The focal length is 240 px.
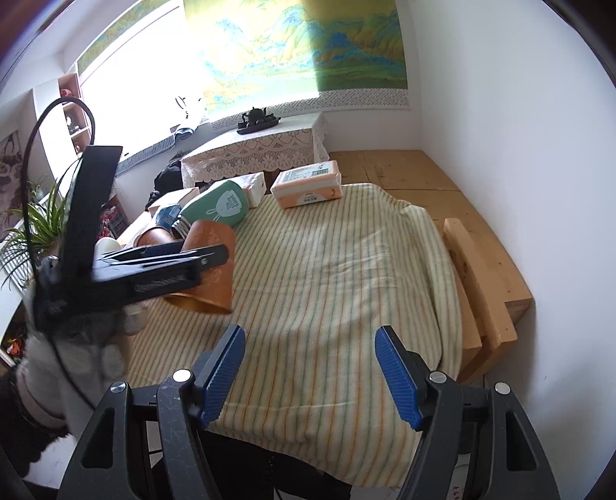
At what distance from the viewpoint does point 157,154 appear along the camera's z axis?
65.36 inches

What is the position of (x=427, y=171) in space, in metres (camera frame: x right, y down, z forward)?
(0.695, -0.555, 1.192)

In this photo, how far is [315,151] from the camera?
3.170ft

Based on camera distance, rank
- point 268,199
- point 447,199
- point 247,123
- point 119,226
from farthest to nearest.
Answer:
point 119,226 → point 247,123 → point 447,199 → point 268,199

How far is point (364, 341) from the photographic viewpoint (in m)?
0.198

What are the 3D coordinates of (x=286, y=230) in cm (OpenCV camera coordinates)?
(-3.5, -5.4, 35.8)

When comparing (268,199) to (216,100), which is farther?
(216,100)

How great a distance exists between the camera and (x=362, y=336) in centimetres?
20.2

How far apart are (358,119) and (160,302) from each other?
167.1 centimetres

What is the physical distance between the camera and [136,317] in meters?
0.119

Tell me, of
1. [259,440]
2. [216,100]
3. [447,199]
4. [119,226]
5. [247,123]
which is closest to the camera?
[259,440]

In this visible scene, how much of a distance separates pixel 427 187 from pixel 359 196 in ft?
2.876

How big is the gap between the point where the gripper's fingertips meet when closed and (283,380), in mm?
90

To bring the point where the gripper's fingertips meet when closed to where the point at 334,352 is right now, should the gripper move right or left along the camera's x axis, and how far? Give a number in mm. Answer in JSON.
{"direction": "right", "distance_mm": 21}

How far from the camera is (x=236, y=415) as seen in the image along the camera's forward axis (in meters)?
0.166

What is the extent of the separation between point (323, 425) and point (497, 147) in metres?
0.992

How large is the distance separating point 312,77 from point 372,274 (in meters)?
1.622

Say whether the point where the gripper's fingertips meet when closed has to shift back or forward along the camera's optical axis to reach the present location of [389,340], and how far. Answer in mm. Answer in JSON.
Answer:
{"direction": "back", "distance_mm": 30}

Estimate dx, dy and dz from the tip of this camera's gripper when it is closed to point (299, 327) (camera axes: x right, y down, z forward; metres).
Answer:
(-0.010, 0.022, 0.090)

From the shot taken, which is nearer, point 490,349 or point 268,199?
point 490,349

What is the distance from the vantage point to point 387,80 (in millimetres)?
1178

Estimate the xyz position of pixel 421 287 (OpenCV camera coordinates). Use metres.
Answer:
(0.131, 0.024, 0.256)

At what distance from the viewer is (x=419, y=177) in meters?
1.136

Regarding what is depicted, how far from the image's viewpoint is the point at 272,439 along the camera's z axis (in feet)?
0.510

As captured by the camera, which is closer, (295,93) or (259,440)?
(259,440)

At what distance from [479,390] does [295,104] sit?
178.4 centimetres

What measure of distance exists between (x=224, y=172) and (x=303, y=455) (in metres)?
1.209
